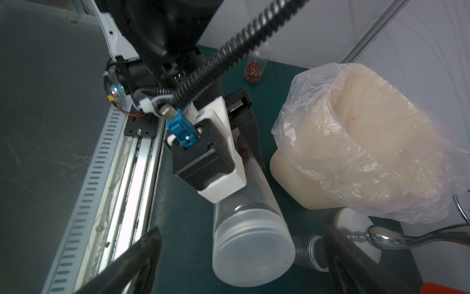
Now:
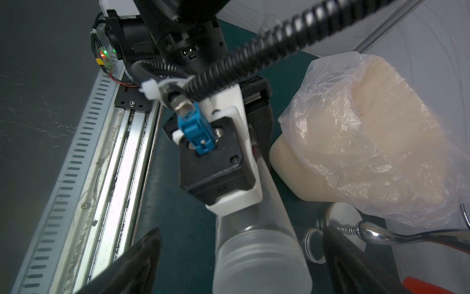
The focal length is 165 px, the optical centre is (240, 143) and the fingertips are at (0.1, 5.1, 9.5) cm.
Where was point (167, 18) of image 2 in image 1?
[157, 54]
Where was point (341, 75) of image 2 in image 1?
[320, 85]
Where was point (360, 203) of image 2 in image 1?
[355, 204]
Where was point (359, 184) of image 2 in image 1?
[351, 185]
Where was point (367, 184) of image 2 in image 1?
[358, 184]
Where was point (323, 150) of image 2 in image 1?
[312, 155]
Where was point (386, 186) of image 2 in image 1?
[376, 184]
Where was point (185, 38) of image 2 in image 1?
[174, 66]
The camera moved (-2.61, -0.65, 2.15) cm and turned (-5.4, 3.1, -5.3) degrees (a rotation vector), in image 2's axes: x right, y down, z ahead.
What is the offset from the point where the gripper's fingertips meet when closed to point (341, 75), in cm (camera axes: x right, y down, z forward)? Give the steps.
Match in image 1: (320, 85)
Lens distortion: small
With the camera's turn undone = (320, 85) rotated by (5.4, -3.1, 5.3) degrees = (318, 76)
Parallax in x = 318 - 341 = -23 px
Pixels from centre = 318 - 240 = 78 px
Depth = (focal length × move right - pixels from centre × move ahead) / parallax = (165 × (-2.61) - 78 × 2.15) / (-23) = (-430.65 - 167.7) / (-23) = -598.35 / (-23) = 26.0 cm
Right of the camera ≈ 15.8 cm
Down from the camera ≈ -9.9 cm
Offset = (right, down, depth) - fingertips = (15.8, -9.9, 26.0) - (0.1, 5.1, 9.5) = (15.7, -15.0, 16.5) cm
Is that point where the fingertips would close? no
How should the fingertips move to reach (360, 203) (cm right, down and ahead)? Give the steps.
Match in image 1: (355, 204)
Lens distortion: small
With the camera's turn undone = (355, 204) rotated by (5.4, -3.1, 5.3) degrees = (334, 194)
Parallax in x = 334 - 360 = -26 px
Pixels from centre = 334 - 240 = 94 px
Depth = (focal length × move right - pixels from centre × move ahead) / parallax = (165 × (-2.61) - 94 × 2.15) / (-26) = (-430.65 - 202.1) / (-26) = -632.75 / (-26) = 24.3 cm
Right of the camera ≈ 17.6 cm
Down from the camera ≈ 8.3 cm
Offset = (right, down, depth) - fingertips = (17.6, 8.3, 24.3) - (0.1, 5.1, 9.5) = (17.5, 3.2, 14.8) cm
Is that point where the fingertips would close? no
